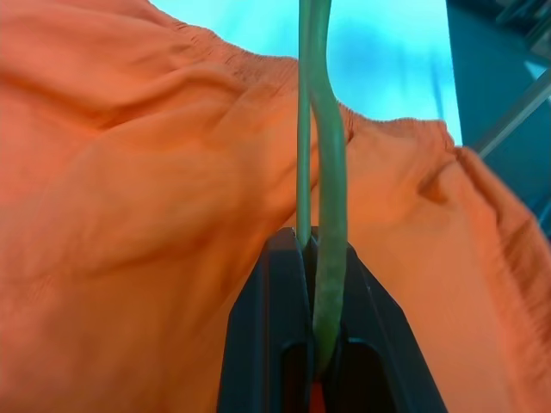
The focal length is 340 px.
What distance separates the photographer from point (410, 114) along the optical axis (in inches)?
10.79

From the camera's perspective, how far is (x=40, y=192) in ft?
0.427

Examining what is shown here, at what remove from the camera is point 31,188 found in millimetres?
131

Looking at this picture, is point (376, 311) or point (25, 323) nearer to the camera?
point (376, 311)

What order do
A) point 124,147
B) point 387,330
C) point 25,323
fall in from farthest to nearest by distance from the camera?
point 124,147
point 25,323
point 387,330

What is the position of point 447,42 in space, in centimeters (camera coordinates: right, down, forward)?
(18.9, -18.4, 37.1)

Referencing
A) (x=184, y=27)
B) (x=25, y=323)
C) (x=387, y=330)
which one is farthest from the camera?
(x=184, y=27)

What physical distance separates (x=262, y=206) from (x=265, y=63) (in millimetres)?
114

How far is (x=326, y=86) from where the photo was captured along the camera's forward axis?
0.212 ft

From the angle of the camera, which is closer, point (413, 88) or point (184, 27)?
point (184, 27)

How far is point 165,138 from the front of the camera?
6.54 inches

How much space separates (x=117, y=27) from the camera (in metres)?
0.199

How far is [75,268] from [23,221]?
0.027 metres

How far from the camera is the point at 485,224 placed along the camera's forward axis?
7.02 inches

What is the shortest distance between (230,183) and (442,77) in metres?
0.272

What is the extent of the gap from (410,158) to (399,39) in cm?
20.7

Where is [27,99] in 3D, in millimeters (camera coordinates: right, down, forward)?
(-119, -52, 160)

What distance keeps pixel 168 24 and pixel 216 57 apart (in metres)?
0.042

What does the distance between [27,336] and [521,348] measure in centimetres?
18.3

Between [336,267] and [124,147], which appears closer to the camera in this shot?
[336,267]

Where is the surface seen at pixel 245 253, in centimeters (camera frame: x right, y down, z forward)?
(-1.3, 1.9, 14.0)

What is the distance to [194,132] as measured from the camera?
0.172 meters

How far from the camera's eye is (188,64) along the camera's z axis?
0.663 ft
